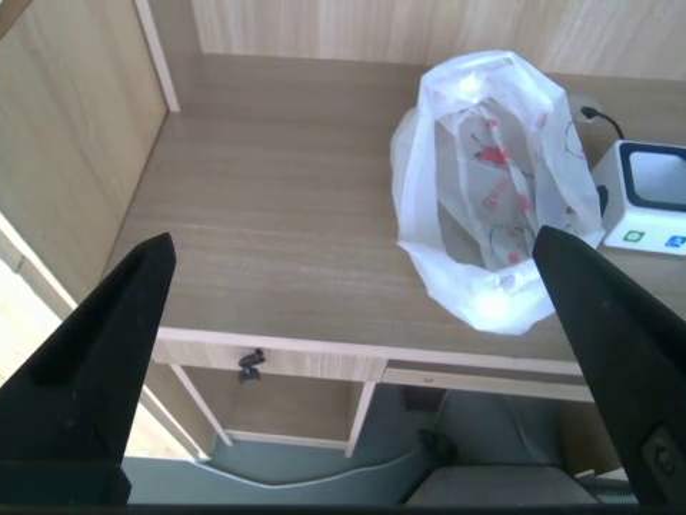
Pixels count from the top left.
Operator: What's the distance to pixel (115, 185) from the camera position in millimeters? Leave out the unit.
Robot: 504
Operator: Report the depth value at pixel (45, 464). Measure in millimeters. Leave out the unit.
Robot: 67
Operator: I'd like the distance from the camera to pixel (572, 205). Measure in millimeters. Leave out the unit.
Robot: 497
Operator: Hey, which is nearer the camera, pixel (215, 76) or pixel (480, 361)?
Robot: pixel (480, 361)
Operator: Find the depth of pixel (395, 362). Measure in millimeters. Leave out the unit.
Robot: 538
Operator: What's the camera depth reading for pixel (503, 369) in millimeters? Leave out the unit.
Robot: 536
